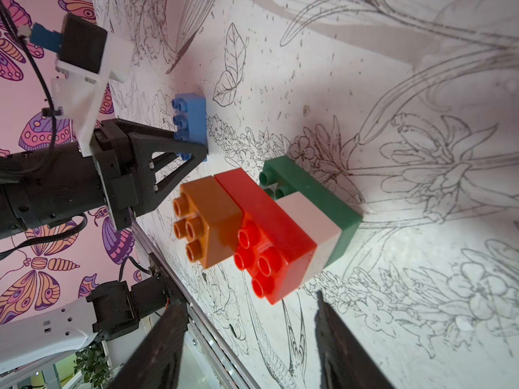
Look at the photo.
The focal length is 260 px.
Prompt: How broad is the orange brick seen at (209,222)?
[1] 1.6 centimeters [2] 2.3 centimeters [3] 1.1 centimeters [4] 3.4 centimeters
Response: 4

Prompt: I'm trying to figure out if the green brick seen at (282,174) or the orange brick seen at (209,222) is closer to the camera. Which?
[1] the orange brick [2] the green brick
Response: 1

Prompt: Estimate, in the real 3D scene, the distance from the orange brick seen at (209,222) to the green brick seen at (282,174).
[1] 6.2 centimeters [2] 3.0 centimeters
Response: 1

